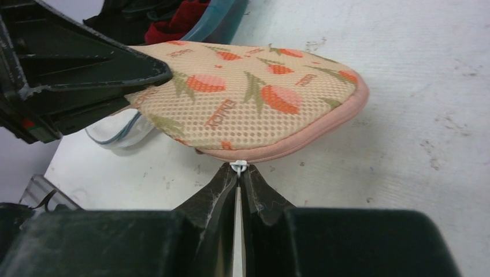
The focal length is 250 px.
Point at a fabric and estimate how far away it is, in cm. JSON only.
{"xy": [245, 94], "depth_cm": 14.7}
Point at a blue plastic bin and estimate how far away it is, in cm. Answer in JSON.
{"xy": [215, 28], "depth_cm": 34.2}
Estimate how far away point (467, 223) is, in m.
0.20
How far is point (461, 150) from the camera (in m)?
0.22
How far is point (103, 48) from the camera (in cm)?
15.6
